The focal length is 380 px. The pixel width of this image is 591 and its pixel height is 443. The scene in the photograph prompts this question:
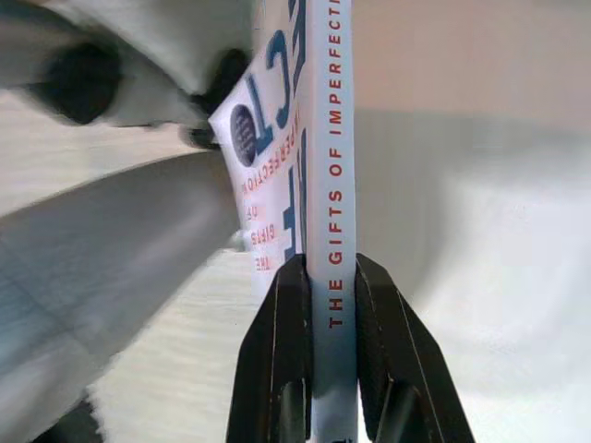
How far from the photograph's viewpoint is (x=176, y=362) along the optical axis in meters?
0.841

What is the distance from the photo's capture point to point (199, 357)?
32.58 inches

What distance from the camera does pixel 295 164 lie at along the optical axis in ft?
0.422

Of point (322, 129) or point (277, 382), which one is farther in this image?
point (322, 129)

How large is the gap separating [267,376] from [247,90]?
0.460 feet

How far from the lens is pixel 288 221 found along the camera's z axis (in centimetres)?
14.1

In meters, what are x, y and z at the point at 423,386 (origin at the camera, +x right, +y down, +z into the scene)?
(0.022, 0.029, 0.063)

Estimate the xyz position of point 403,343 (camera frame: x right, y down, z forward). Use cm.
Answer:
(2.0, 2.3, 6.8)

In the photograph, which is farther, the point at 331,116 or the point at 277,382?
the point at 331,116

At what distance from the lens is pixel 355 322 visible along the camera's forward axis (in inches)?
3.22

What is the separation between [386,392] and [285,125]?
10.0 centimetres

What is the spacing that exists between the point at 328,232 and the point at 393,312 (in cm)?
2.2

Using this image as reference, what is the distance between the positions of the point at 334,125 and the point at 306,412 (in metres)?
0.061

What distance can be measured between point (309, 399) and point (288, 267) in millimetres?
28

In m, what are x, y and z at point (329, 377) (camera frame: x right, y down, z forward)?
(0.007, 0.034, 0.078)

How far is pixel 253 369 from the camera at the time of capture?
0.213 ft

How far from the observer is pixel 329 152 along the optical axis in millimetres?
86

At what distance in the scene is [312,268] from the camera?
0.082 meters

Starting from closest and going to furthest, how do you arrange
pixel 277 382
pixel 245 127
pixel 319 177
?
1. pixel 277 382
2. pixel 319 177
3. pixel 245 127

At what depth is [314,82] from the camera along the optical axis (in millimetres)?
88

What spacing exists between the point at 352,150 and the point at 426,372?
49 millimetres

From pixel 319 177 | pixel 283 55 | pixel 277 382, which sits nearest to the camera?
pixel 277 382
